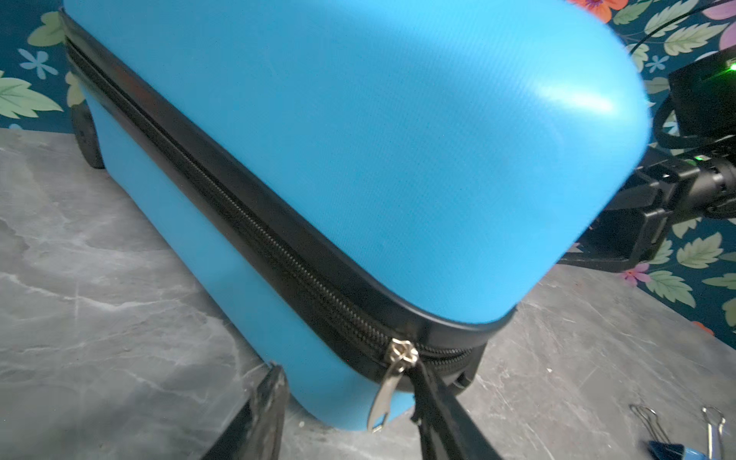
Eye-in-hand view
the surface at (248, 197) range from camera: 118 millimeters
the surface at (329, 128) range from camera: 87 millimeters
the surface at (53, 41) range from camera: 296 millimeters
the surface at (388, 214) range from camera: 84 millimeters
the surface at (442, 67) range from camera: 65 millimeters
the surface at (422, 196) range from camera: 77 millimeters
